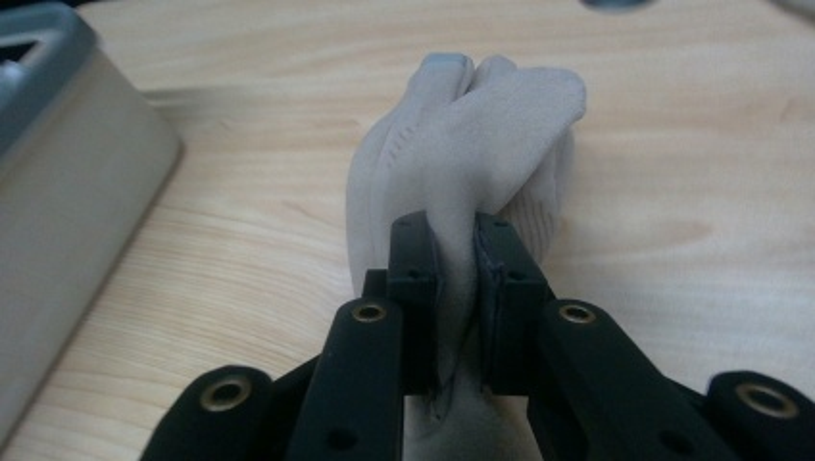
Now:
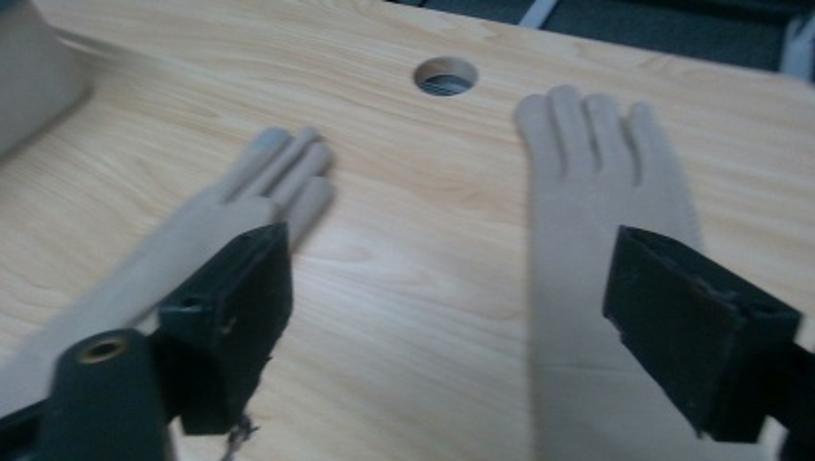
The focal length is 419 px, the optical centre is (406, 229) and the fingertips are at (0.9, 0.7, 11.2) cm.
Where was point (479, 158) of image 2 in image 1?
[756, 61]
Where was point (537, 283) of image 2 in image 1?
out of view
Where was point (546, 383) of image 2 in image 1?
out of view
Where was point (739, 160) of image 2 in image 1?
out of view
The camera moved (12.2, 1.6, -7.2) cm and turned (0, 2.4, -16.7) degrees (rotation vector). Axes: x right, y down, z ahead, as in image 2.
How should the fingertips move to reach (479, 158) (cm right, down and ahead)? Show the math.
Same point in image 1: (756, 61)
Lens distortion: small
With the camera's turn undone = (756, 61) rotated by (0, -2.4, 16.7) degrees = (759, 168)
Disparity in x = 759 - 479 = 280 px
Pixels from centre = 759 - 406 = 353 px
Depth = (focal length × move right - pixels from centre × move ahead) / disparity = (419 × 12.2 - 353 × (-7.2)) / 280 = (5111.8 - (-2541.6)) / 280 = 7653.4 / 280 = 27.3 cm
Right of the camera = (x - centre x) × depth / focal length = (479 - 406) × 27.3 / 419 = 4.8 cm
Down from the camera = (y - centre y) × depth / focal length = (158 - 229) × 27.3 / 419 = -4.6 cm
From the fingertips = (right, down, depth) - fingertips = (4.8, -4.6, 27.3) - (0.9, 0.7, 11.2) = (3.9, -5.3, 16.1) cm
Between the fingers? no
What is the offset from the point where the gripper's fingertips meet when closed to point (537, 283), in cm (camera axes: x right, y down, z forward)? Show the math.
Same point in image 1: out of view, so can't triangulate
Estimated depth ≈ 20.7 cm
Right of the camera = (x - centre x) × depth / focal length = (537 - 406) × 20.7 / 419 = 6.5 cm
Down from the camera = (y - centre y) × depth / focal length = (283 - 229) × 20.7 / 419 = 2.7 cm
From the fingertips = (right, down, depth) - fingertips = (6.5, 2.7, 20.7) - (0.9, 0.7, 11.2) = (5.6, 2.0, 9.5) cm
Between the fingers? no
